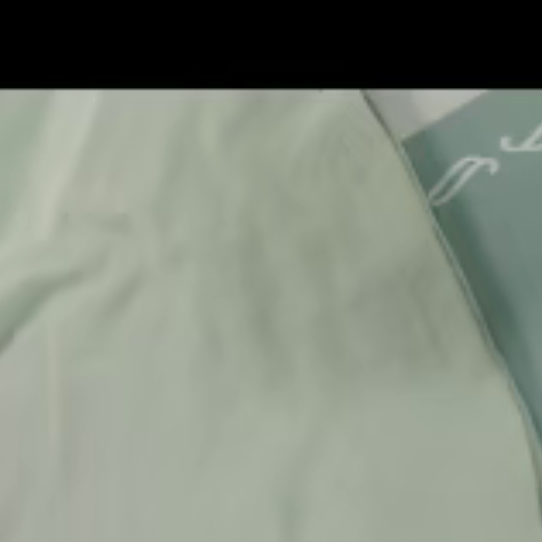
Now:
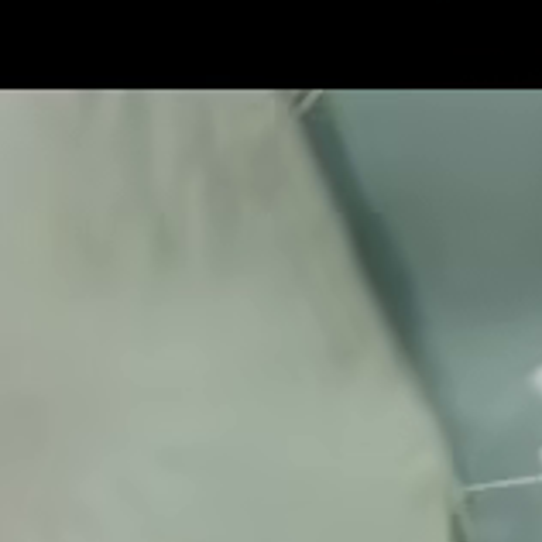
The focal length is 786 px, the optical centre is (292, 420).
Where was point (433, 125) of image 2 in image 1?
out of view
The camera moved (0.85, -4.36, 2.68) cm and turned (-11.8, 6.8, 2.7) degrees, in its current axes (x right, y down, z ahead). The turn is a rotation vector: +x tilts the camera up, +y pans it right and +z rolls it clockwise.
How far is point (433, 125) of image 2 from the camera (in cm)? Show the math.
Same point in image 1: out of view, so can't triangulate
Depth ≈ 19.9 cm
